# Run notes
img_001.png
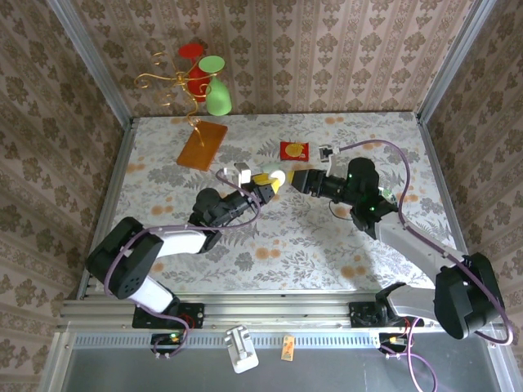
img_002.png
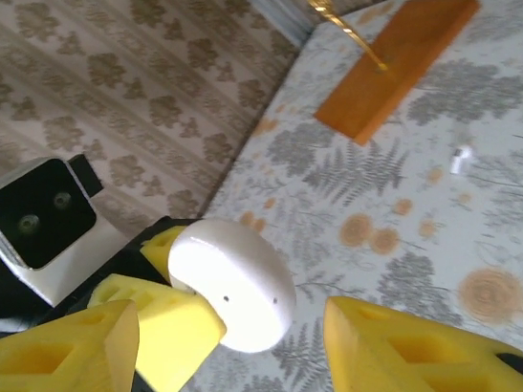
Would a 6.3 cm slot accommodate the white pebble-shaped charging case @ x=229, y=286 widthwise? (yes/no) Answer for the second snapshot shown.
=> Yes
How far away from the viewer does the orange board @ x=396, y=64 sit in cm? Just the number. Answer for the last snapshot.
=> 48.0
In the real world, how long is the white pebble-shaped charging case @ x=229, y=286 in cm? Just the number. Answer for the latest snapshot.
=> 4.6
